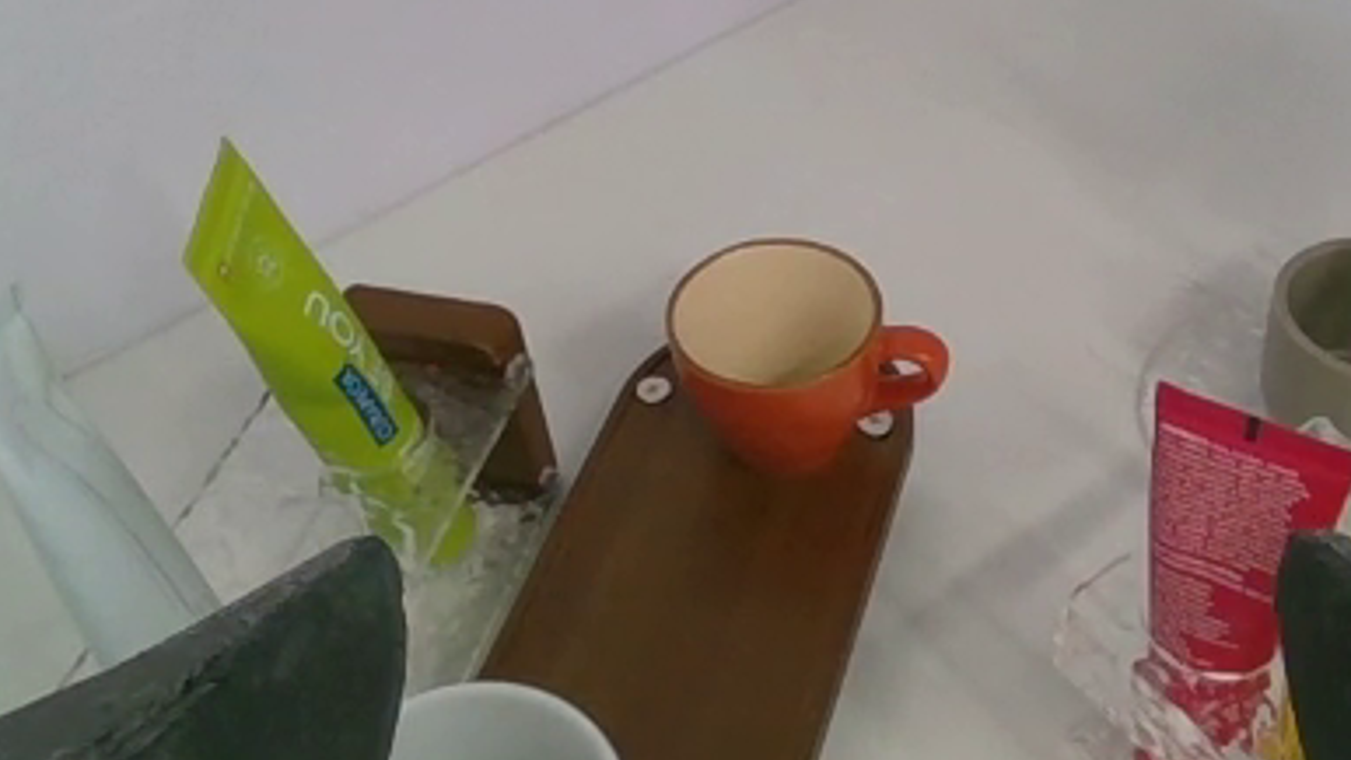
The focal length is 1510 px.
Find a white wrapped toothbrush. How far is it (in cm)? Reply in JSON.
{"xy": [68, 488], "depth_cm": 33.8}
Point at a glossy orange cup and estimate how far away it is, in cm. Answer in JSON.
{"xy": [782, 351], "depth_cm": 46.4}
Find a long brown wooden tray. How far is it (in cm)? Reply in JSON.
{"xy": [740, 600], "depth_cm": 45.3}
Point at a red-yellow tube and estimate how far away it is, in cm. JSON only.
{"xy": [1223, 565], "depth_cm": 34.7}
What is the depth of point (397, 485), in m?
0.433
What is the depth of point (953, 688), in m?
0.455
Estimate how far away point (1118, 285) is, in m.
0.576
